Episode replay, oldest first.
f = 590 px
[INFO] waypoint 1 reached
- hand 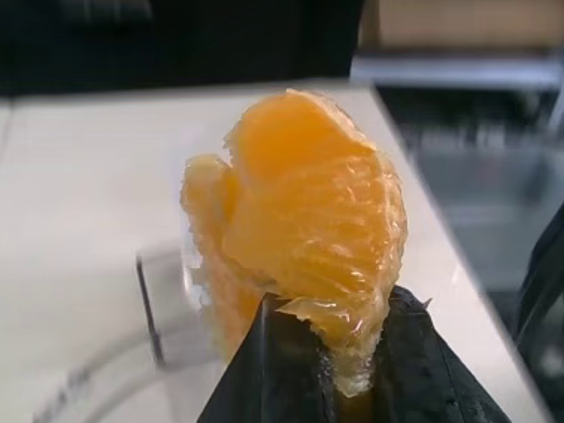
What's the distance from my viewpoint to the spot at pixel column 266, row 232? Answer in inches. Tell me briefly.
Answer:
Approximately 3.1 in.
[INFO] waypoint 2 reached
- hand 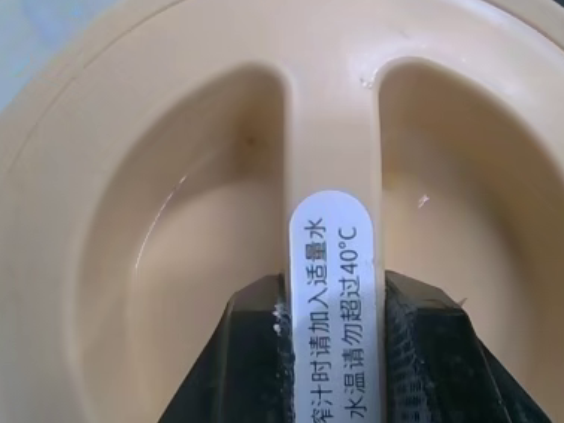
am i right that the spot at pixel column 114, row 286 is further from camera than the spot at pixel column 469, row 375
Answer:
yep
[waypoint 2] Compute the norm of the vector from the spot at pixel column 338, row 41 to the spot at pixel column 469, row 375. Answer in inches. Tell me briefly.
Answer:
Straight line: 2.6 in.
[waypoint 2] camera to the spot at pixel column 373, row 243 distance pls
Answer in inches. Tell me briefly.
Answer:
The depth is 3.7 in.
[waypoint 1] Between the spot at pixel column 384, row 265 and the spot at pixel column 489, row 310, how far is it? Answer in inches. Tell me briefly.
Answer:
It's about 15.6 in.
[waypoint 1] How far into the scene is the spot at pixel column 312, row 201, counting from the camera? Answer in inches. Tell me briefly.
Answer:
3.0 in.
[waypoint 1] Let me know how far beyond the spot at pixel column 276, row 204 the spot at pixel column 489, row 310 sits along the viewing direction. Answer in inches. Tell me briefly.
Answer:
It's 14.1 in farther away.
